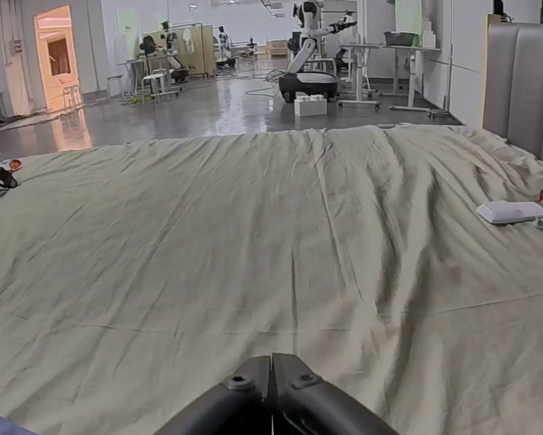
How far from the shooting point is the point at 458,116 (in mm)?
2761

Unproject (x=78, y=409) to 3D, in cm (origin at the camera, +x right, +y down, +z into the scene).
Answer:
(-17.6, 17.4, 24.3)

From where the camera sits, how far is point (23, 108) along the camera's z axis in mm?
5749

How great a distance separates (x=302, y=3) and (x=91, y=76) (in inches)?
188.53

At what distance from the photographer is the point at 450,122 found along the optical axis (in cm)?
294.9

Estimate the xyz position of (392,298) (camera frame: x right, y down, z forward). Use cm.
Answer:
(13.3, 9.0, 35.1)

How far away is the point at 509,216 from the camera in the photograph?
1.493 ft

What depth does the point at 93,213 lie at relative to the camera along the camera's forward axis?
59.0 cm

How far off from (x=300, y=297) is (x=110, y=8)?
294.08 inches

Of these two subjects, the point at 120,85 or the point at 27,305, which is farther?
the point at 120,85

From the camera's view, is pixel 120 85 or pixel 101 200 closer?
pixel 101 200

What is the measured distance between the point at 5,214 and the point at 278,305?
67.7 cm

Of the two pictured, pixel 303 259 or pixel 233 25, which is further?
pixel 233 25

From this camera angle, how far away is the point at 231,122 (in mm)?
3456

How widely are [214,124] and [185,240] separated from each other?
3171 mm

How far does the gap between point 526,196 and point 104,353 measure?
0.71m

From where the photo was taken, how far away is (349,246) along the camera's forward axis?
45.0 centimetres

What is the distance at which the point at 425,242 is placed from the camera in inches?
17.04

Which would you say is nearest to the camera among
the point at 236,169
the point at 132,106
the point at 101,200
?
the point at 101,200

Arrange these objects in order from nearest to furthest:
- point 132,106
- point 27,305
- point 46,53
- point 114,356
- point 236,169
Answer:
1. point 114,356
2. point 27,305
3. point 236,169
4. point 132,106
5. point 46,53

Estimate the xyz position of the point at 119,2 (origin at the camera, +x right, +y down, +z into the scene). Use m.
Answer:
(-3.199, -4.435, 5.647)

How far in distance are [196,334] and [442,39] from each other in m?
3.72

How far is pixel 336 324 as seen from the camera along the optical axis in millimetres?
330
